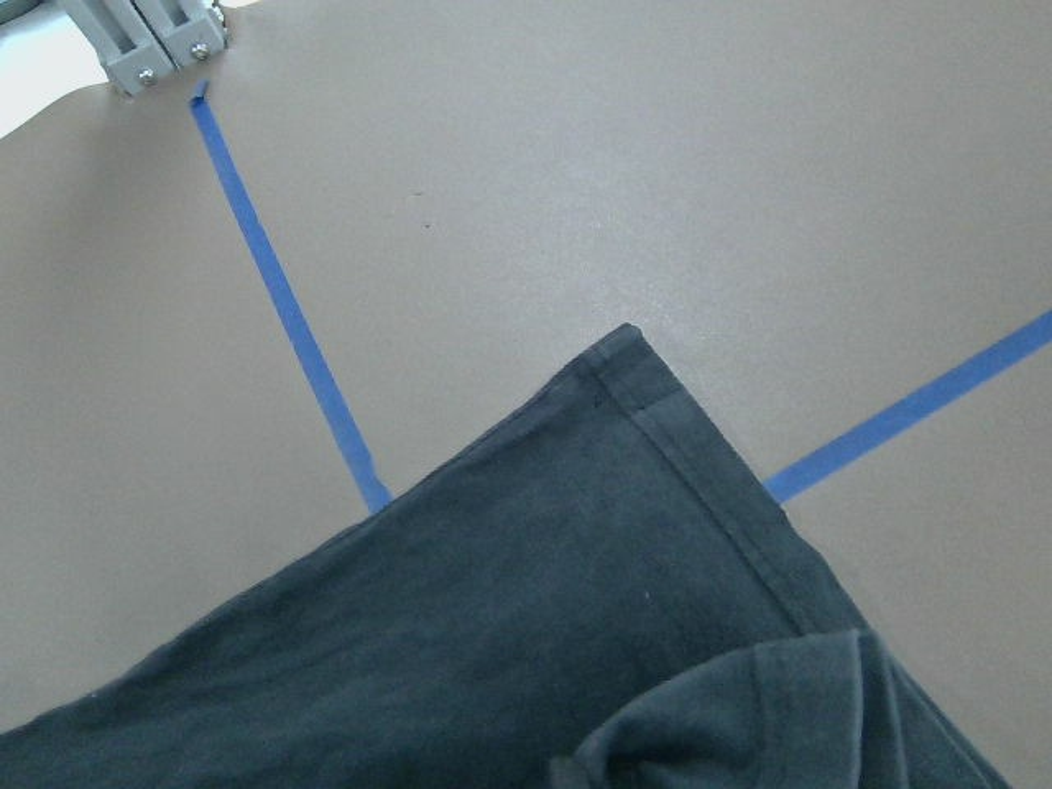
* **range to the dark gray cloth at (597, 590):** 0.259 metres.
